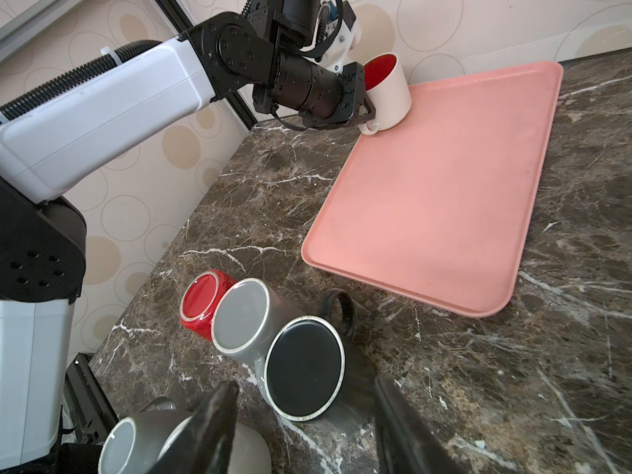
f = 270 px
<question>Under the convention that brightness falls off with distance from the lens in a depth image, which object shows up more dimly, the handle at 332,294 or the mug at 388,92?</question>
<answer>the mug</answer>
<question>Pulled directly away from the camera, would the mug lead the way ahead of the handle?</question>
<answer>yes</answer>
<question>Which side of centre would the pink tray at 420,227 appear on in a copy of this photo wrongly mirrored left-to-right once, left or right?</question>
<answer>left</answer>
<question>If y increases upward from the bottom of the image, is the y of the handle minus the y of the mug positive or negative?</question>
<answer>negative</answer>
